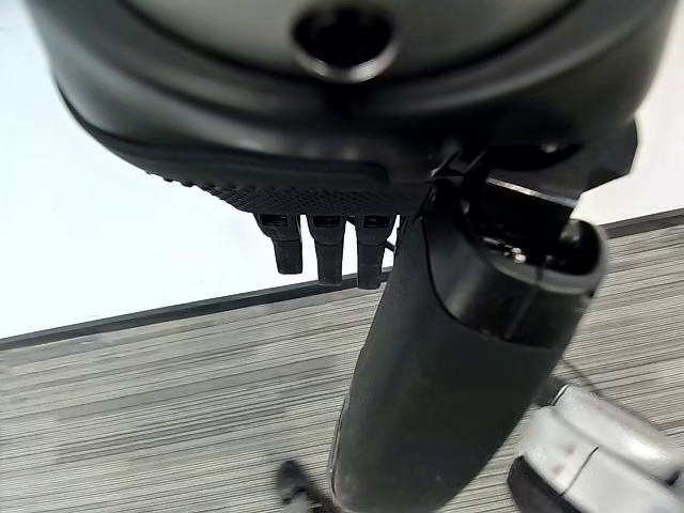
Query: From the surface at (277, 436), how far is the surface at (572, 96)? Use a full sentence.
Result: The surface at (277, 436) and the surface at (572, 96) are 25.7 inches apart.
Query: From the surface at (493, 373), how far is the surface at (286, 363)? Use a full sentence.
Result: The surface at (493, 373) and the surface at (286, 363) are 23.4 inches apart.
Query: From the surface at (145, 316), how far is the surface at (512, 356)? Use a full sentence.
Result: The surface at (145, 316) and the surface at (512, 356) are 28.8 inches apart.
